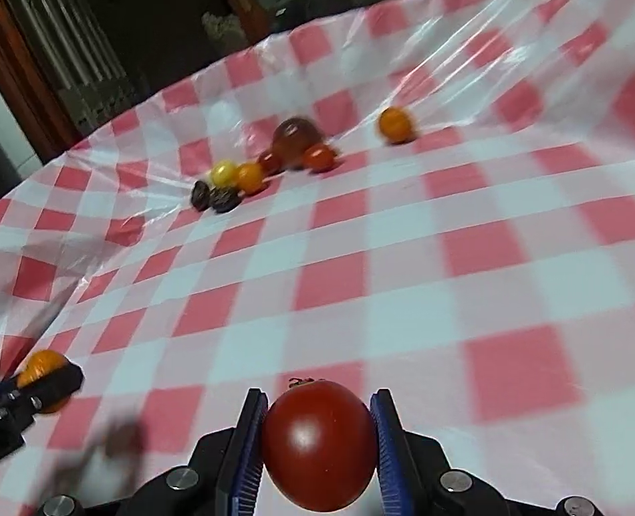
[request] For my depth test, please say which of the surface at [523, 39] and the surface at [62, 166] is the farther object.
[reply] surface at [62, 166]
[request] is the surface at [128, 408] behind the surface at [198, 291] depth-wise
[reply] No.
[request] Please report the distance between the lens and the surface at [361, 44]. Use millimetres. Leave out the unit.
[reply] 512
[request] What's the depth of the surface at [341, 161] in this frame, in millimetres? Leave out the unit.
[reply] 508
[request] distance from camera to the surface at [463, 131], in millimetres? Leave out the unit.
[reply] 461
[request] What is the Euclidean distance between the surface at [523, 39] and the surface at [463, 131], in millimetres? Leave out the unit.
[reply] 153
